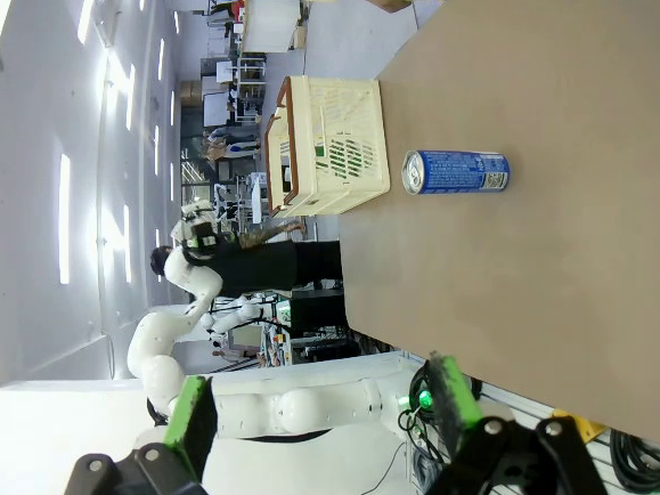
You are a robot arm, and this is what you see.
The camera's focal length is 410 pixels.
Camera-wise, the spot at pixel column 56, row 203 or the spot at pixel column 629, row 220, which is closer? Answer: spot at pixel column 629, row 220
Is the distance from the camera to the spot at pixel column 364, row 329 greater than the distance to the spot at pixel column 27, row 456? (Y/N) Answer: N.
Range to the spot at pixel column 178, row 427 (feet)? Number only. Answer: 0.4
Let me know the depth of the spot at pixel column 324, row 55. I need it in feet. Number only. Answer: 12.8
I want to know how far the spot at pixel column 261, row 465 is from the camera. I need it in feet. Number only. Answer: 4.0
